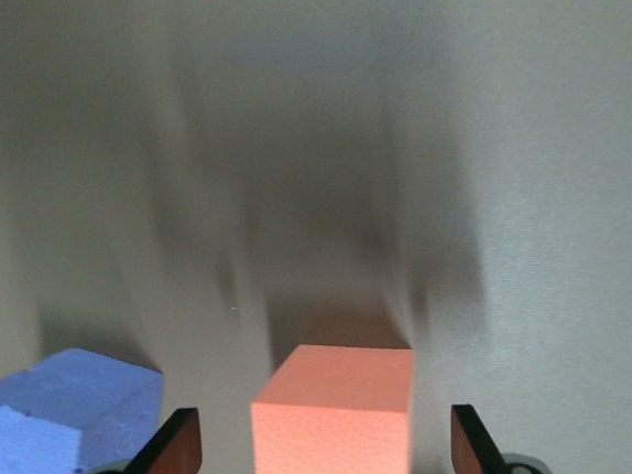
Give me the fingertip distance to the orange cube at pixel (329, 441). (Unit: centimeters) 1.1
